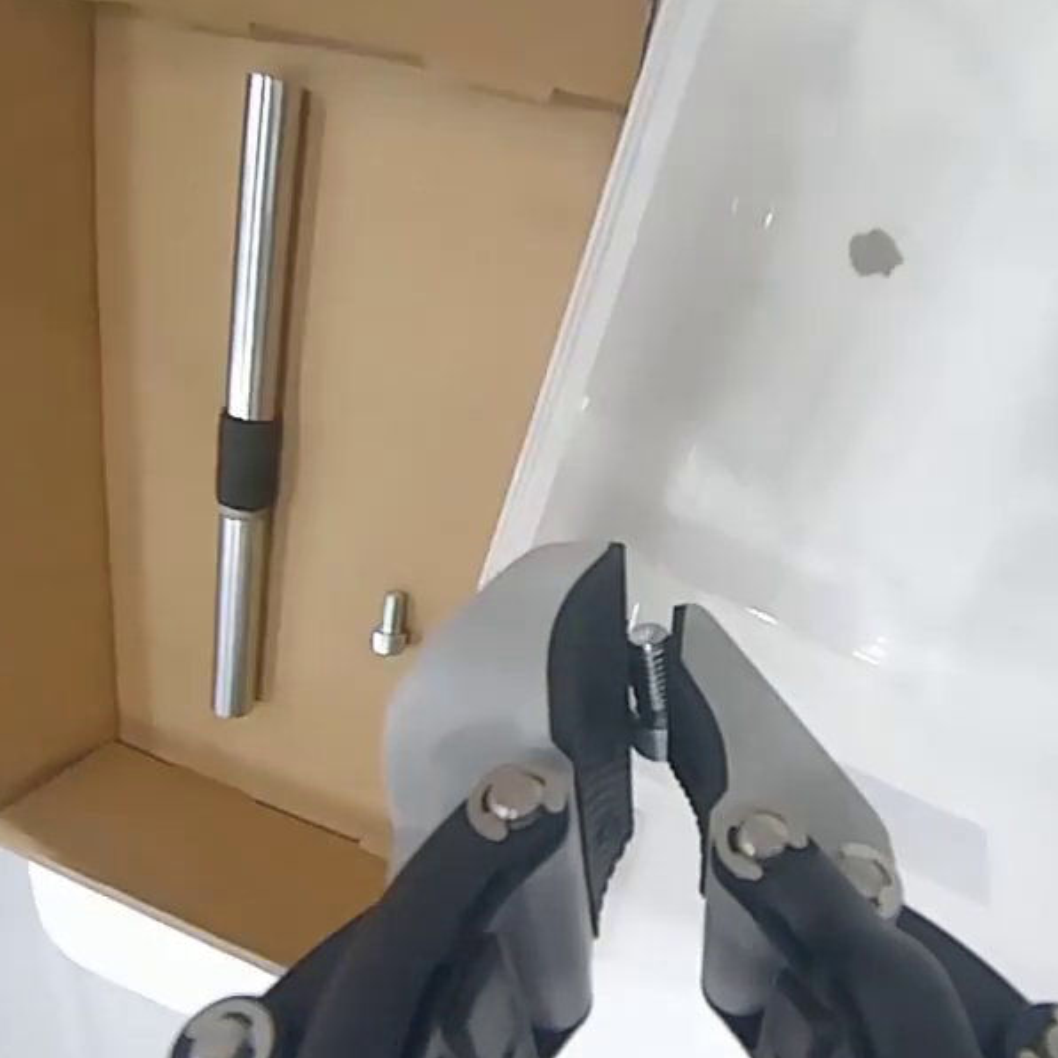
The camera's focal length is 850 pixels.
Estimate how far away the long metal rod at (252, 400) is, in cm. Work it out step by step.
Physical size: about 21.8 cm
Opposite edges: (230, 718), (275, 77)
Size in the image = sqrt((275 - 230)^2 + (718 - 77)^2) = 643 px
Depth = focal length * physical size / size in the image = 850 * 21.8 / 643 = 28.8 cm
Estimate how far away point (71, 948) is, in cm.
44.1
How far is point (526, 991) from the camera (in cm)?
9.5
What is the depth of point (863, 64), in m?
0.201
